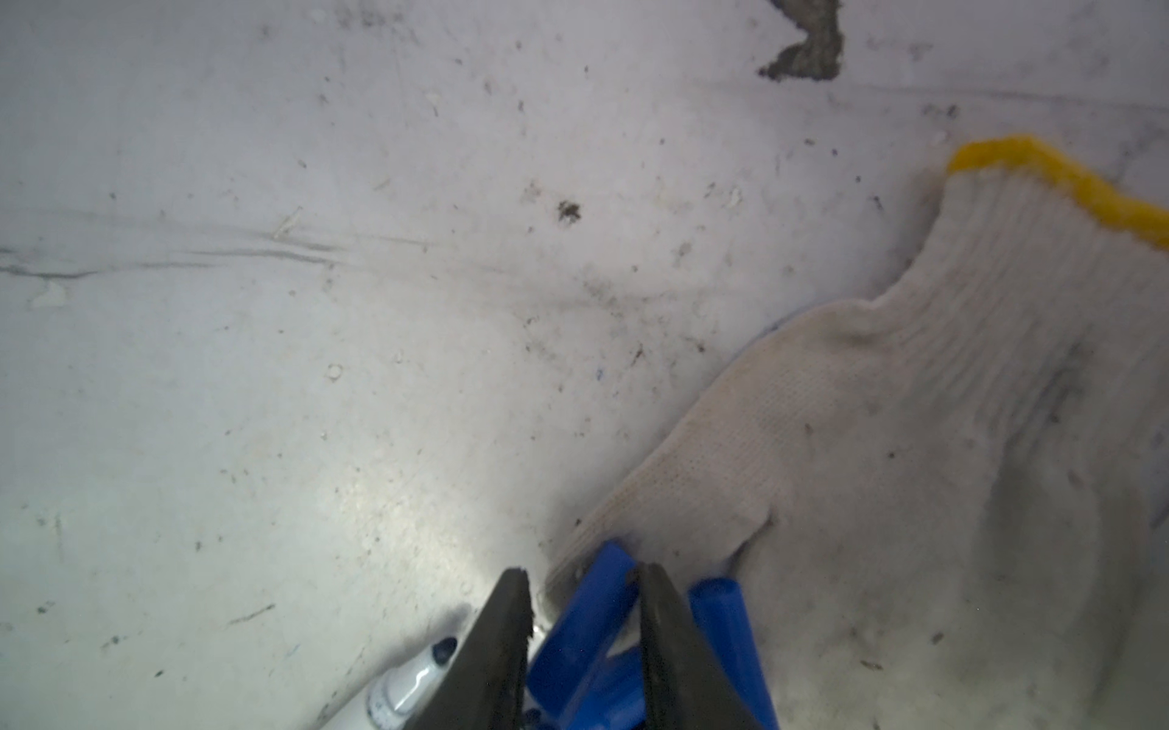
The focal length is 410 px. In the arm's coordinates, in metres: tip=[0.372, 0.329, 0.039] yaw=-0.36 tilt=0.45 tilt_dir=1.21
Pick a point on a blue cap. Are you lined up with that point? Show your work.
Blue cap: at (588, 619)
Going straight down, the gripper lands at: (573, 578)
Offset right in the image: about 0.003 m
Offset up in the image: about -0.006 m
Image right, in the arm's axes = (cos(yaw), sin(yaw)) = (cos(-0.36), sin(-0.36)) = (0.936, -0.352)
Image up, in the arm's axes = (-sin(yaw), cos(yaw)) = (0.352, 0.936)
Move = offset right * image right + offset up * image up = 0.003 * (0.936, -0.352) + (-0.006) * (0.352, 0.936) = (0.001, -0.007) m
Target = tip + move = (0.372, 0.329) + (0.001, -0.007) = (0.373, 0.322) m
Distance to move = sqrt(0.001^2 + (-0.007)^2) = 0.007 m
Lined up (within 0.02 m)? 0.007 < 0.02, so yes
